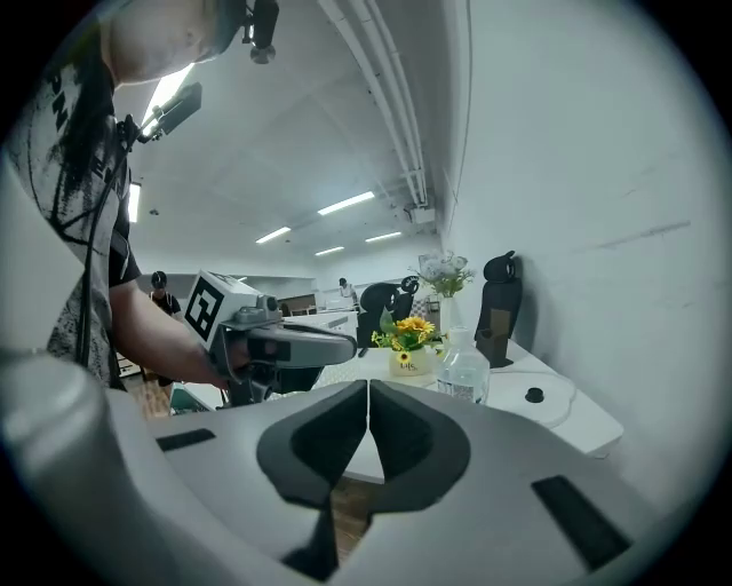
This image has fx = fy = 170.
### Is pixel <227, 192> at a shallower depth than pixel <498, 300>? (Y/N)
N

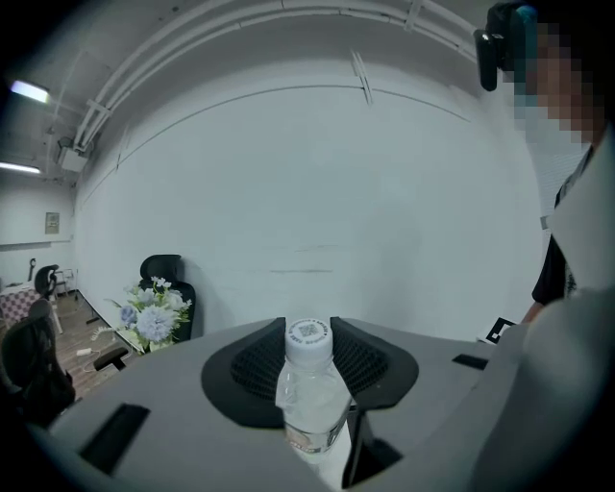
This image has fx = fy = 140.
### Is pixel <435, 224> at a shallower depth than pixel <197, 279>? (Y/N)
Y

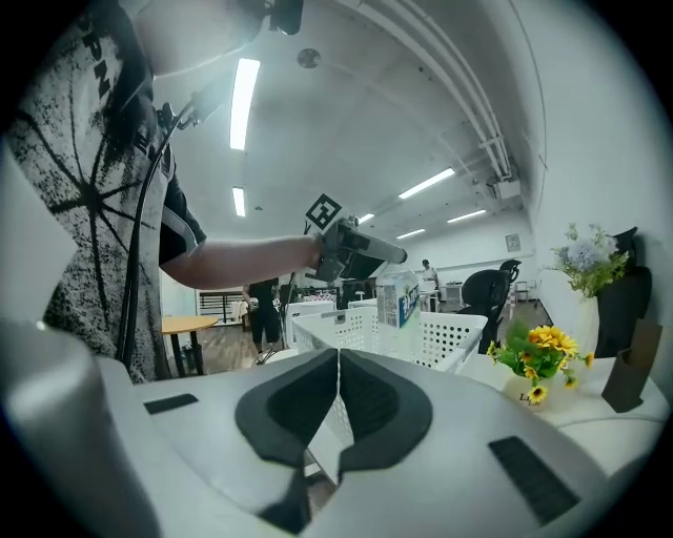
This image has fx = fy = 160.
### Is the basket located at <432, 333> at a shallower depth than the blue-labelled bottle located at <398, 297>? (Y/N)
N

